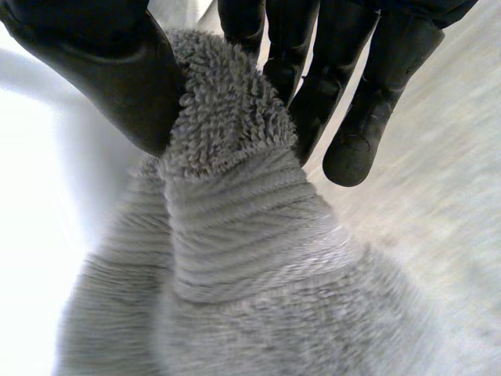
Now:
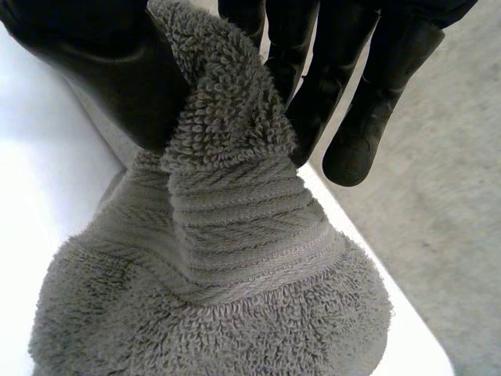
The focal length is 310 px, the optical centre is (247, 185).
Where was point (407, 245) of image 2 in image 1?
[460, 331]
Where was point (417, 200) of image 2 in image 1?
[470, 272]
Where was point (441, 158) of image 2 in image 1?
[498, 221]
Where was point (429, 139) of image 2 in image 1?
[480, 196]
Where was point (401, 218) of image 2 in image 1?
[448, 294]
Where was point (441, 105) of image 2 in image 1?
[494, 157]
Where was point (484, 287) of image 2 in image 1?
out of view
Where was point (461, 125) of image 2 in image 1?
out of view
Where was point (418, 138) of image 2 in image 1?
[465, 195]
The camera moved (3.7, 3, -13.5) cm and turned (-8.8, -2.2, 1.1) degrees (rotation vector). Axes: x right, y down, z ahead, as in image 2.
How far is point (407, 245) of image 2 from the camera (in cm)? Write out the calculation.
Match in image 1: (460, 331)
Lens distortion: small
Corrected for the turn = (460, 331) rotated by (8.8, 2.2, -1.1) degrees = (467, 275)
Parallax in x = 467 - 407 = 60 px
Pixels from centre = 467 - 247 = 220 px
Depth = (focal length * move right - pixels from centre * move ahead) / parallax = (310 * 3.7 - 220 * (-13.5)) / 60 = (1147 - (-2970)) / 60 = 4117 / 60 = 68.6 cm
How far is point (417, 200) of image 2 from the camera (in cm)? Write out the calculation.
Match in image 1: (470, 272)
Lens distortion: small
Corrected for the turn = (470, 272) rotated by (8.8, 2.2, -1.1) degrees = (483, 220)
Parallax in x = 483 - 417 = 66 px
Pixels from centre = 483 - 247 = 236 px
Depth = (focal length * move right - pixels from centre * move ahead) / parallax = (310 * 3.7 - 236 * (-13.5)) / 66 = (1147 - (-3186)) / 66 = 4333 / 66 = 65.7 cm
